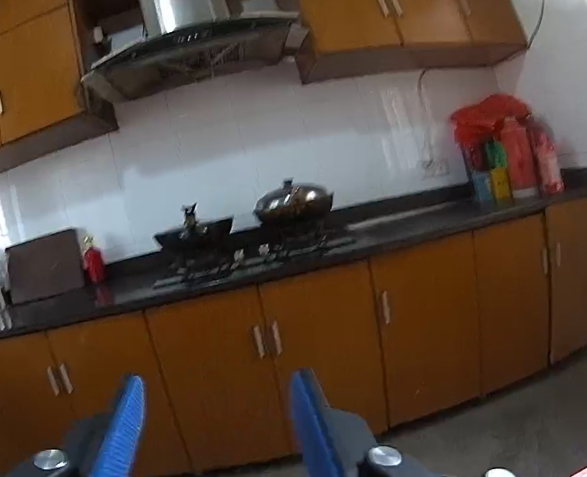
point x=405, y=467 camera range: 2.8 in
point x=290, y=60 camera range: 71.9 in
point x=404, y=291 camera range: 53.3 in
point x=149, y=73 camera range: 58.9 in
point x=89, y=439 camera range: 3.0 in
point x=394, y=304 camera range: 53.2 in
